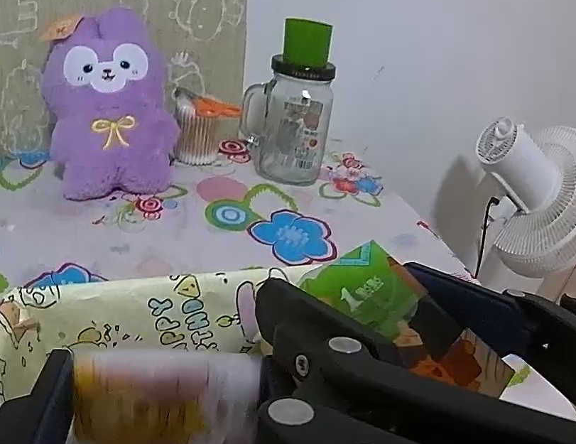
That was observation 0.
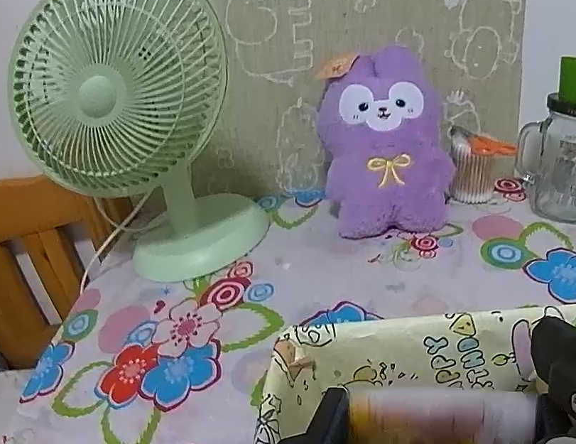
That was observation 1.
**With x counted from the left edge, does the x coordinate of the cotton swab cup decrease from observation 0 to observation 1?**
no

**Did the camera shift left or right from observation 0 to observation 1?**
left

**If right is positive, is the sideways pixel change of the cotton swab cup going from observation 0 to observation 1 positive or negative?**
positive

